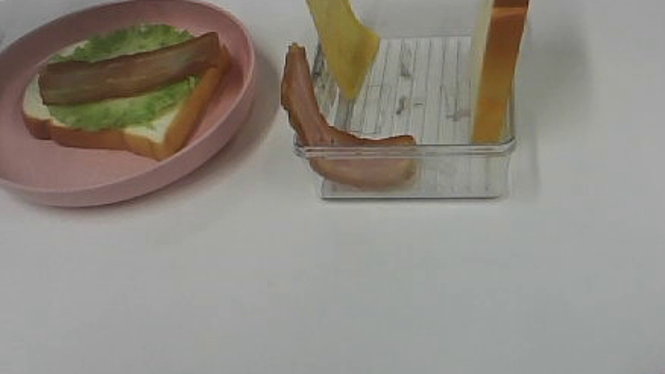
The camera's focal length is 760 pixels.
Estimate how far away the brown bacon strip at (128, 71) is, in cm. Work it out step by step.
Actual size ≈ 12.1 cm
Opposite edges: (39, 89), (220, 54)
Apparent size = √((220 − 39)² + (89 − 54)²) = 184 px
Distance from the camera = focal length × actual size / apparent size = 760 × 12.1 / 184 = 50.0 cm
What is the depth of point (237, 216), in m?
0.477
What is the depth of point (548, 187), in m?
0.476
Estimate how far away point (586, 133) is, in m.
0.505
